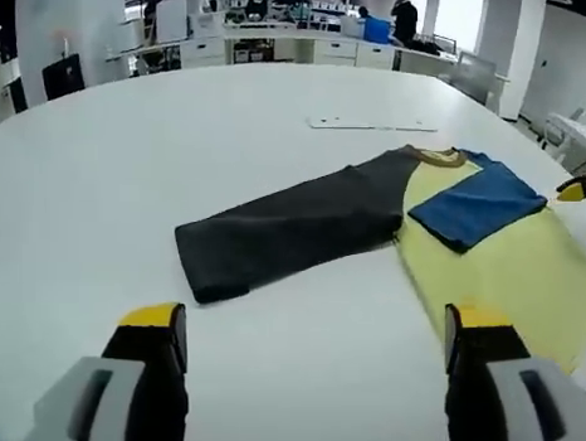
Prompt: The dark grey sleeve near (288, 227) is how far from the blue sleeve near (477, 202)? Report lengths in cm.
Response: 27.8

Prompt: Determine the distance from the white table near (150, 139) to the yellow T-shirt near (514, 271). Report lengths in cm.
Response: 60.8

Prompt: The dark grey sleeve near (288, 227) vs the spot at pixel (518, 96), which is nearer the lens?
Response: dark grey sleeve near (288, 227)

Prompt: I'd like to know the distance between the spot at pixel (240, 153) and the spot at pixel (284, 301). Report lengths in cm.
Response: 25.3

